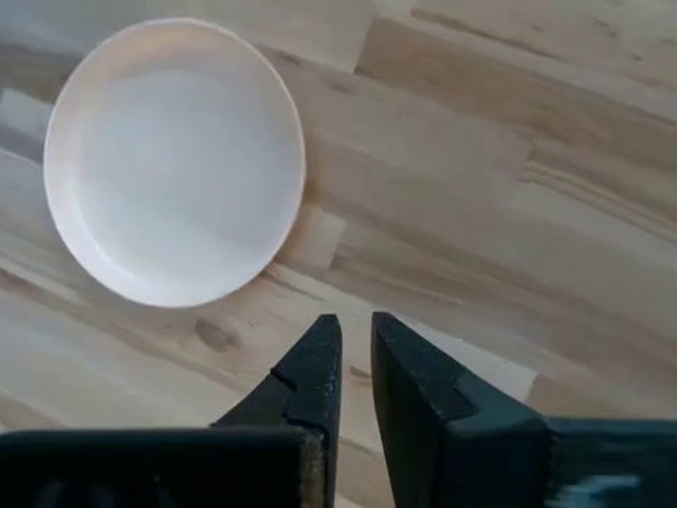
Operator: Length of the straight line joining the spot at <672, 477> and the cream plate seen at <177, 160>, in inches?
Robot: 13 in
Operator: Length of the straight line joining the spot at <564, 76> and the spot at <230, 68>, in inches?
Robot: 8 in
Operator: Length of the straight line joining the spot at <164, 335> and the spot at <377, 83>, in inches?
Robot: 9 in
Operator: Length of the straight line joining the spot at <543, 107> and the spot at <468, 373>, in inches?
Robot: 10 in
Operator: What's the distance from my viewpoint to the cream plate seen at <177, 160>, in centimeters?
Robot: 31 cm
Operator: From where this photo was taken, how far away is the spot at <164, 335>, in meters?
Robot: 0.32 m
